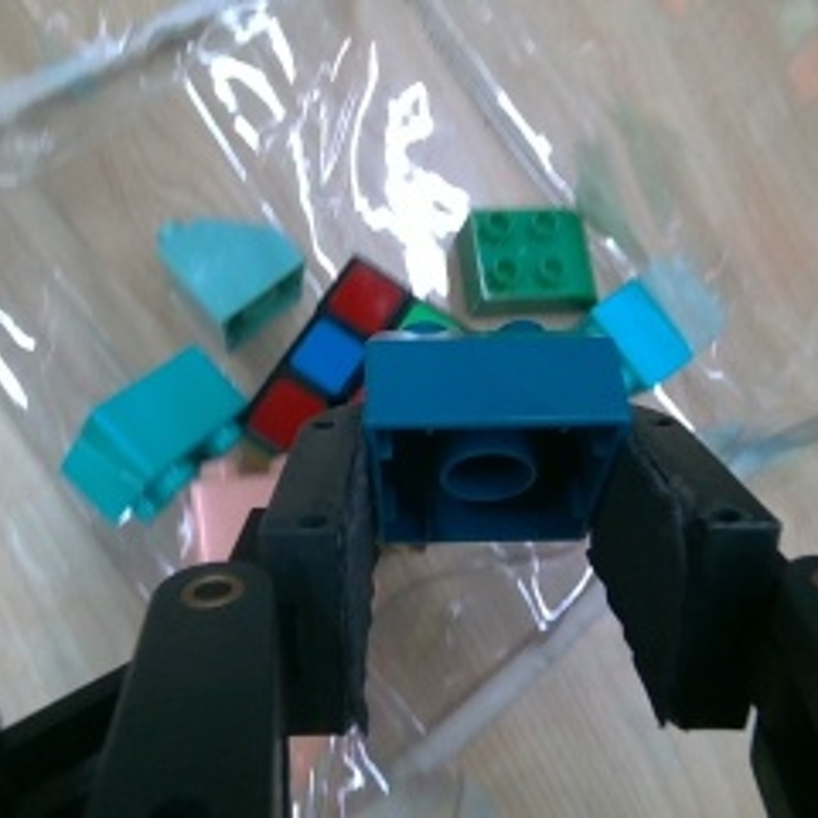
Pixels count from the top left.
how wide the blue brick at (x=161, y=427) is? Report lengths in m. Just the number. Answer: 0.025
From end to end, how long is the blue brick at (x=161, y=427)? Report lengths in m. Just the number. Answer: 0.040
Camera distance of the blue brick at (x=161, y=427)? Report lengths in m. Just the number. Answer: 0.159
